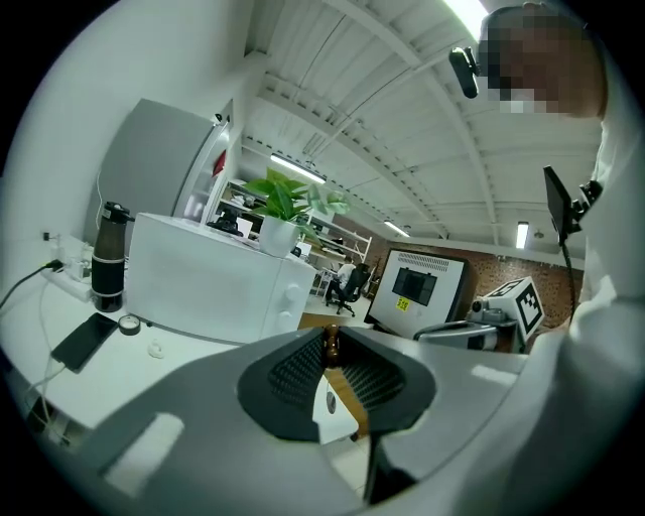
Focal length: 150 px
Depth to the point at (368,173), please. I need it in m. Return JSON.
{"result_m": 2.801}
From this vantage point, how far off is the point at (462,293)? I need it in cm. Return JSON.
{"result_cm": 47.2}
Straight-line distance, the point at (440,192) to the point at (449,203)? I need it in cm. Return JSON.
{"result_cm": 40.3}
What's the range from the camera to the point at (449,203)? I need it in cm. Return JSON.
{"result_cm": 256.1}
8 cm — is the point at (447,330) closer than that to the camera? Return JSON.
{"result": false}
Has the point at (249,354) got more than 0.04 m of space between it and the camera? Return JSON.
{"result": true}
